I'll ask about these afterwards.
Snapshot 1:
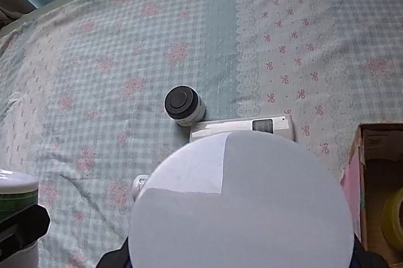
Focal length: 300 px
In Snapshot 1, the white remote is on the right.
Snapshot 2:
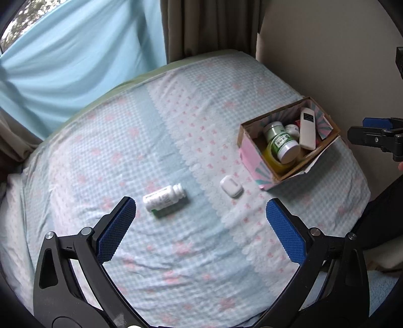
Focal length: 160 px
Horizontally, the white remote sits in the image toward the right.
